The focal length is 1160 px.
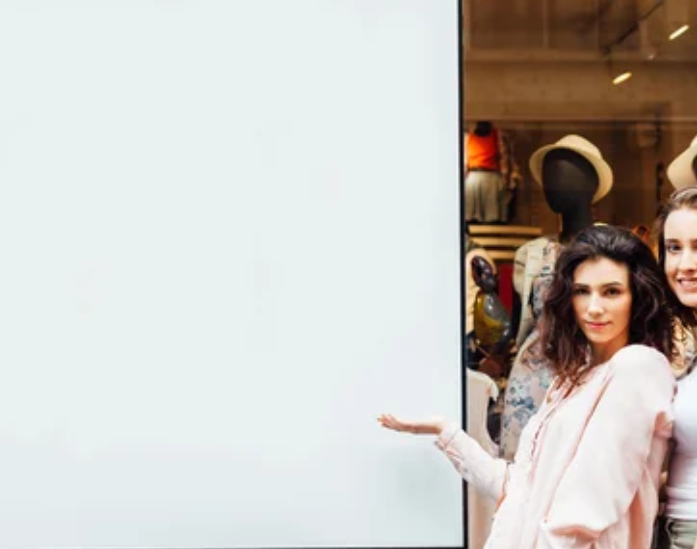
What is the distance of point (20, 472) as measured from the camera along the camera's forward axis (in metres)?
2.38

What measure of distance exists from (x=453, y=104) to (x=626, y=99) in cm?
140

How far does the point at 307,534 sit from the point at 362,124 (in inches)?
33.7

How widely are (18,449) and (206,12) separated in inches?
38.7

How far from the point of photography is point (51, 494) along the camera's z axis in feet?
7.80

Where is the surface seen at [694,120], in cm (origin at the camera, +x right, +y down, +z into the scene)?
(107, -48, 362)

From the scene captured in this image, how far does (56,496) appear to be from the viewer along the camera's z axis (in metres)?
2.38

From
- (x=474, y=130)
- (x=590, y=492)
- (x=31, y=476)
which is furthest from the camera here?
(x=474, y=130)

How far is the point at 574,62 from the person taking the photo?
3.63 metres

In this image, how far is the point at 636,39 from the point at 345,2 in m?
1.57

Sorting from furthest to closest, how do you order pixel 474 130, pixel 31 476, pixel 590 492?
1. pixel 474 130
2. pixel 31 476
3. pixel 590 492

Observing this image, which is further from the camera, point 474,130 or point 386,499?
point 474,130

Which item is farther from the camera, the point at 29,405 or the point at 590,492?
the point at 29,405

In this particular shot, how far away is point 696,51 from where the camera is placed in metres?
3.69

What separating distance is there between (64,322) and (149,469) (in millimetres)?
350

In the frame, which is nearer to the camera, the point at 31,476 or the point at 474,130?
the point at 31,476

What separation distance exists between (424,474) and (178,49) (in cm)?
102

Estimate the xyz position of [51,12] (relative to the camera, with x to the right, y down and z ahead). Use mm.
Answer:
(-614, -540, 2407)

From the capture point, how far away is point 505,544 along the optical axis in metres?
2.13

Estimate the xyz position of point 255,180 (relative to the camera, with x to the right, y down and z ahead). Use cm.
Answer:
(-19, -19, 240)

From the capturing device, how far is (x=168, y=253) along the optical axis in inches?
94.7

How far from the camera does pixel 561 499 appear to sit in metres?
1.99

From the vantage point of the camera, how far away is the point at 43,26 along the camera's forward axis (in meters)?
2.41
